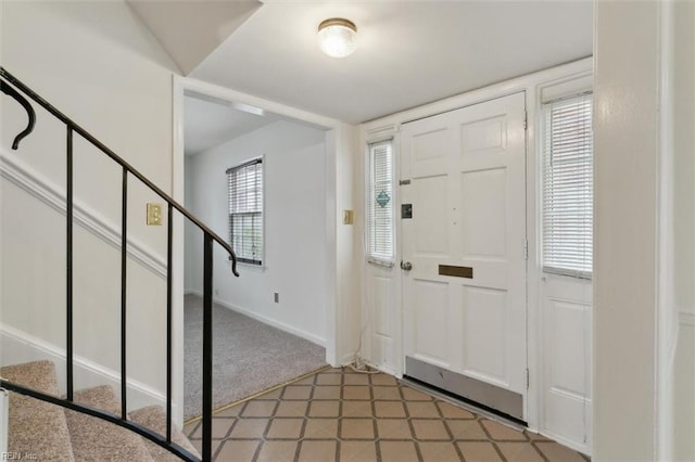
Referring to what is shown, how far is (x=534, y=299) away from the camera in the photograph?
205 centimetres

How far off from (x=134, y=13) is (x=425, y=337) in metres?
2.85

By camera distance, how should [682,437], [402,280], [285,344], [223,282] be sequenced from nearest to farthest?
[682,437] < [402,280] < [285,344] < [223,282]

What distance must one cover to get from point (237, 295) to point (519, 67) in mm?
4332

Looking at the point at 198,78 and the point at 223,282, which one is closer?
the point at 198,78

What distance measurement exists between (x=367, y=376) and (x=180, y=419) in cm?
142

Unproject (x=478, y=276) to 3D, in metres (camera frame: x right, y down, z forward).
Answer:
(0.90, 0.31, 2.29)

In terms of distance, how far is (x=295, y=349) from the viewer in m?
3.38

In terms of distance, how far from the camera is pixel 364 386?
2.64 m

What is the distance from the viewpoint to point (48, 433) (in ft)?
3.54

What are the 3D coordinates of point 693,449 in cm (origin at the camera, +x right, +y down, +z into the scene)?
(58, 37, 56)

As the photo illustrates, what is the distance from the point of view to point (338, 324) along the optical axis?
2.98m

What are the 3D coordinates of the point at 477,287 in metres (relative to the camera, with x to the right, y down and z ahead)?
(0.90, 0.40, 2.31)

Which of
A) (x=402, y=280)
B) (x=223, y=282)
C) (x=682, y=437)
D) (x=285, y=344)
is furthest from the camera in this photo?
(x=223, y=282)

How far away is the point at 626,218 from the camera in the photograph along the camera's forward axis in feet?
1.79

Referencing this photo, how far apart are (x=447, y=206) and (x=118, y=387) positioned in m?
2.33

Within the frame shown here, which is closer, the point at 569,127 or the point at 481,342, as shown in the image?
the point at 569,127

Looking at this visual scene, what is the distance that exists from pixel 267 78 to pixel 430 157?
1.29m

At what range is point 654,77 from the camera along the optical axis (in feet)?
1.68

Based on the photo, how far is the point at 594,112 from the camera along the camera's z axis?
23.3 inches

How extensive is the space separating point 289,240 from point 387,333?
64.9 inches

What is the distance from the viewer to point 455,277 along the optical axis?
241 centimetres

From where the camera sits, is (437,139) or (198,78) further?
(437,139)
